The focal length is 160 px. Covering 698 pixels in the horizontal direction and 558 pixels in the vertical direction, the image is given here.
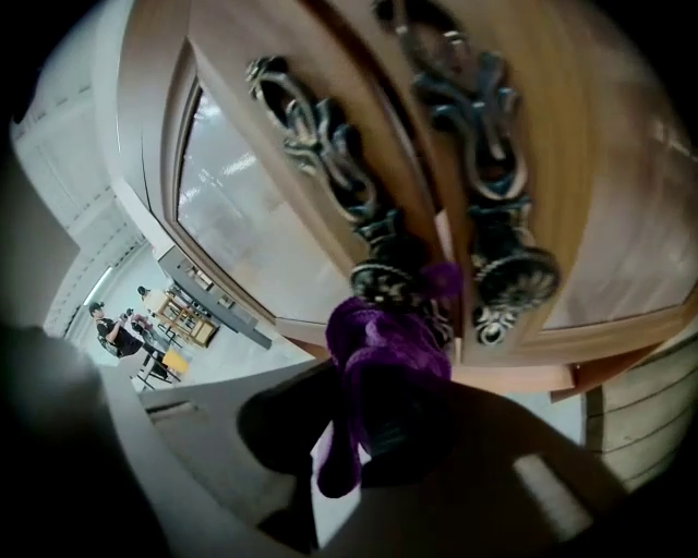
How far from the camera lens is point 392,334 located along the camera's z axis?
99mm

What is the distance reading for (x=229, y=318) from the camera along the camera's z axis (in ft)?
2.538

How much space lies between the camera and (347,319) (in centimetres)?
10.4

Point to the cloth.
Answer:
(384, 361)

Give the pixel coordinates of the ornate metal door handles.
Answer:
[495, 207]

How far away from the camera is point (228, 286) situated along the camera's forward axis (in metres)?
0.226
